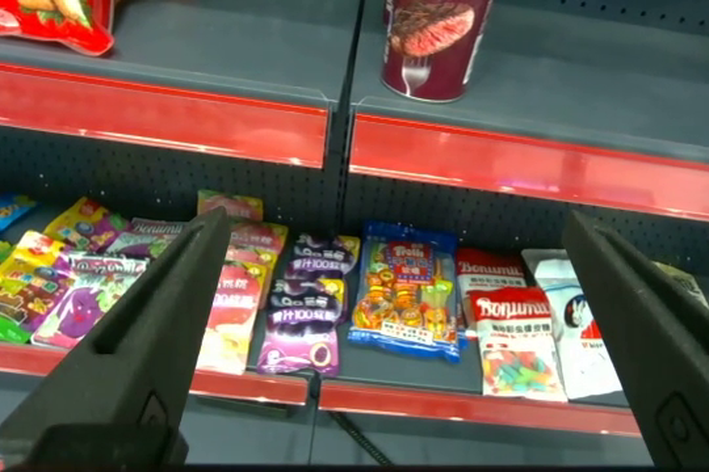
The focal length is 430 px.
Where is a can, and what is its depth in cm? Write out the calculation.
Position in the image: (436, 26)
Edge pixels: (387, 40), (475, 53)
Apparent size = √((475 - 387)² + (53 - 40)²) = 89 px
Actual size ≈ 6.1 cm
Depth = focal length · actual size / apparent size = 430 · 6.1 / 89 = 29.5 cm
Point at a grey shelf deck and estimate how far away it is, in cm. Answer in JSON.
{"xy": [584, 80], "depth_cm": 37.5}
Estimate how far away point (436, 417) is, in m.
0.616
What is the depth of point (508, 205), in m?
0.736
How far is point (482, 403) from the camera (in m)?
0.604
